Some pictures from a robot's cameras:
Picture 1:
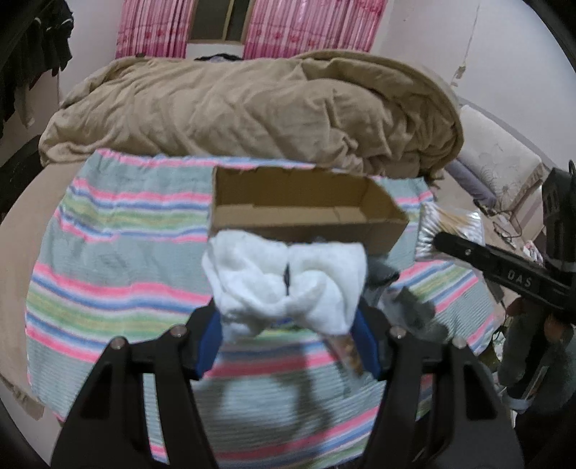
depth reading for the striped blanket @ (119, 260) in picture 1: 21.2 centimeters
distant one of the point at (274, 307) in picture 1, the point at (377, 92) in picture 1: The point at (377, 92) in picture 1
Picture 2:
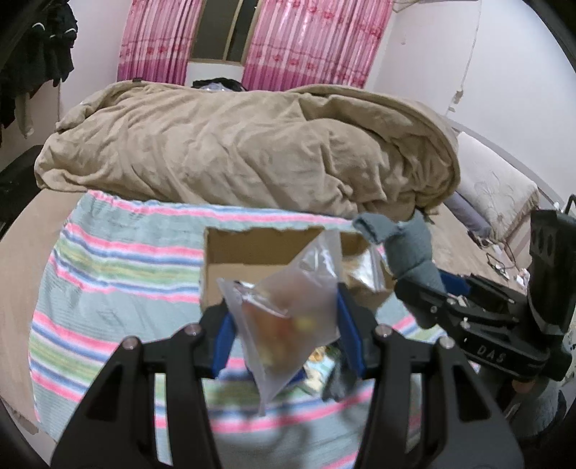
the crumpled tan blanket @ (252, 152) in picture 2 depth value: 42.0 centimeters
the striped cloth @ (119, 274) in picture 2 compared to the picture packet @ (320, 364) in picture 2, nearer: The picture packet
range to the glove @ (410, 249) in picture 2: 15.2 centimeters
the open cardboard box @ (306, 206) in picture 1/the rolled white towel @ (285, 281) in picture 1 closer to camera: The rolled white towel
